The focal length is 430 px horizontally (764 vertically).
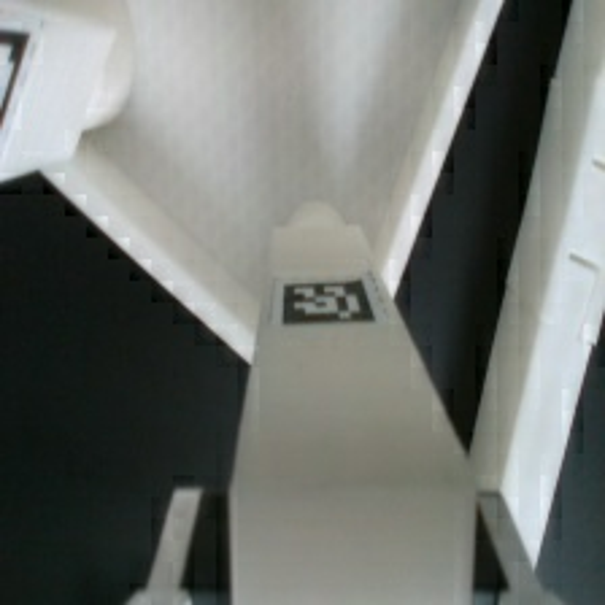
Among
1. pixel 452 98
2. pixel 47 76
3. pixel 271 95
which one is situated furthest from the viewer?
pixel 271 95

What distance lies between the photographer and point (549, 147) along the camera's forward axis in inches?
6.62

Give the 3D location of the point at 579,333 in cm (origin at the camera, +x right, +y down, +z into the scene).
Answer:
(10.0, 0.7, 15.7)

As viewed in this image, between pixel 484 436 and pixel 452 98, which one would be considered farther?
pixel 484 436

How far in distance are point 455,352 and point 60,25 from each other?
16.3 cm

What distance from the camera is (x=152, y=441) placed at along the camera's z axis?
20.2 centimetres

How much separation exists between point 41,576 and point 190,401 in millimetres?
96

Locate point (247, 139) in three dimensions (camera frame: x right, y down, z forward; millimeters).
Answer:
(-25, -37, 178)

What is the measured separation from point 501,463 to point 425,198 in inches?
2.72

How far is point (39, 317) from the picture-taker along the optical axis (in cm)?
19.3

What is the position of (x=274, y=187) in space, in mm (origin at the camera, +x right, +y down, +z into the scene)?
(-14, -26, 181)

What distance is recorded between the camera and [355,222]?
0.182 metres

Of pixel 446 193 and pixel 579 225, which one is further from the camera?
pixel 446 193

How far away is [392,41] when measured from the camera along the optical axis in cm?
17.1

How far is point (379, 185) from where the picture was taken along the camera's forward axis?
0.179 m

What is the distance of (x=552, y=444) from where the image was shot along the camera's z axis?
16.5 cm

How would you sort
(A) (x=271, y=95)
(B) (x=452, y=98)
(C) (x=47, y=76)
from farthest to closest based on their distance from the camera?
(A) (x=271, y=95), (B) (x=452, y=98), (C) (x=47, y=76)

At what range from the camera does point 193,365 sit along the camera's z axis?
0.641 ft

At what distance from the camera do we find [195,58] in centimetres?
17.3

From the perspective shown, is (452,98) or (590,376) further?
(590,376)

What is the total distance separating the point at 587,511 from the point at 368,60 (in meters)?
0.156

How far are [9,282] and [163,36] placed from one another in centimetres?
9.5

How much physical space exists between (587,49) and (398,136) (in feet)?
0.223
